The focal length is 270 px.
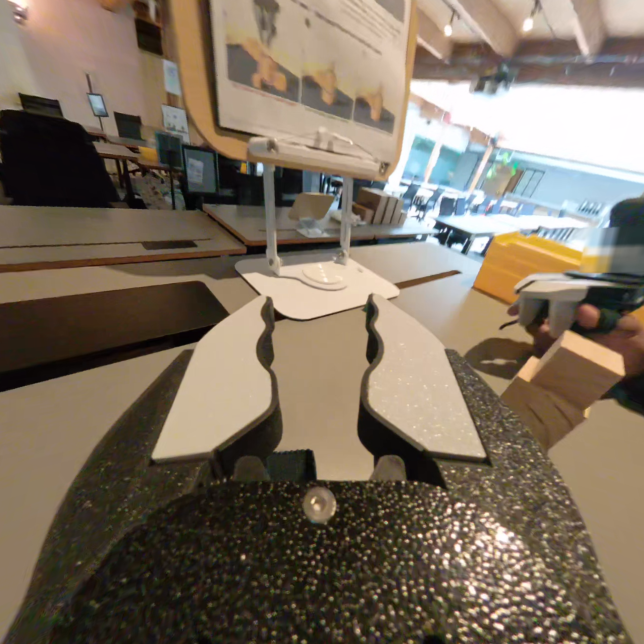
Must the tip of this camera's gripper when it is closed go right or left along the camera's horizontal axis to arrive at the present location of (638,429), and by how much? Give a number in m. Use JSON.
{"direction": "right", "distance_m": 0.333}

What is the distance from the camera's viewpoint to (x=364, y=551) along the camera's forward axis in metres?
0.044

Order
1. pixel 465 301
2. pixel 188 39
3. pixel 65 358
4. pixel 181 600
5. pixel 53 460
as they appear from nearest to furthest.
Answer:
pixel 181 600 → pixel 53 460 → pixel 65 358 → pixel 188 39 → pixel 465 301

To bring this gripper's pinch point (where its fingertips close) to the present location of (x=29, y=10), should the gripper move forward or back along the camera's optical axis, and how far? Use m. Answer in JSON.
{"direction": "forward", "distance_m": 4.270}

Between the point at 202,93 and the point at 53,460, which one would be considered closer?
the point at 53,460

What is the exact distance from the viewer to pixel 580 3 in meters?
3.156

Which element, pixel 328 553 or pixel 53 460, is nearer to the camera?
pixel 328 553

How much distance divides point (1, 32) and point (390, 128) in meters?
8.260

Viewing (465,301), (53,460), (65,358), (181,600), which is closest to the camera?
(181,600)

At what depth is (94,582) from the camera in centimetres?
4.1

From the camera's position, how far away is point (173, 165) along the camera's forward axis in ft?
9.299

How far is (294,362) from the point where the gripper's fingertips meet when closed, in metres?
0.126

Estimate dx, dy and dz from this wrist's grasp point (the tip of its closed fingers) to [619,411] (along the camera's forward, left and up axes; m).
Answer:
(0.159, -0.333, -0.110)

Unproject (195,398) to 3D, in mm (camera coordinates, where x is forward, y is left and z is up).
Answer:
(75, 35, -21)

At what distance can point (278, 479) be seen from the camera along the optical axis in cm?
16.6

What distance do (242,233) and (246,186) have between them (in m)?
0.807

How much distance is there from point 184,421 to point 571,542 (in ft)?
0.276

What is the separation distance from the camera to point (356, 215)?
254.8 cm

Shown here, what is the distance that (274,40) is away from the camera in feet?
0.888

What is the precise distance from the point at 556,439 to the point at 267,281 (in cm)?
34.2

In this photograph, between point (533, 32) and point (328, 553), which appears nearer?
point (328, 553)

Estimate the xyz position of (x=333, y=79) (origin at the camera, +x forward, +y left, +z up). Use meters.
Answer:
(0.324, -0.013, 0.291)

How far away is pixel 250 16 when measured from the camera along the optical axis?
0.251 m

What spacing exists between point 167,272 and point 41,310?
0.127 metres

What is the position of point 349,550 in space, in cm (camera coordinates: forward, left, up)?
(4.5, -0.4, -3.8)

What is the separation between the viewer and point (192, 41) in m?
0.235

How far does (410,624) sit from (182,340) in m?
0.271
